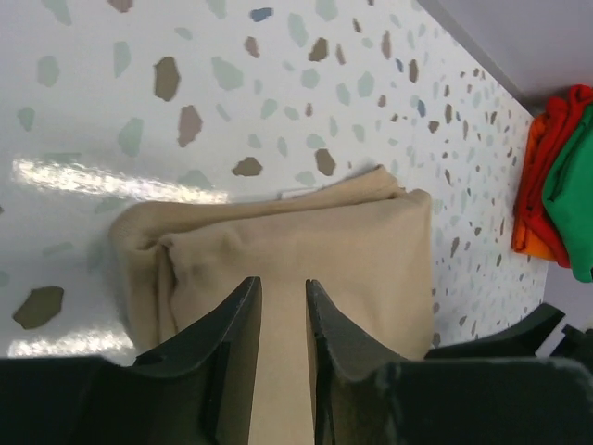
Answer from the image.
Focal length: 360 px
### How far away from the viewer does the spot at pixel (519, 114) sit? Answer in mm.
474

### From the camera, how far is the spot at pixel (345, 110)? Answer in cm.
25.0

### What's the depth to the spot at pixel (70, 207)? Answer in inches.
5.8

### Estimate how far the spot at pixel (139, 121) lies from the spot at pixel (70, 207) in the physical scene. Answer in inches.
1.8

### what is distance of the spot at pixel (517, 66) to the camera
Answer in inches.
17.3

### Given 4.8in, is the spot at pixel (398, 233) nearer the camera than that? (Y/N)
N

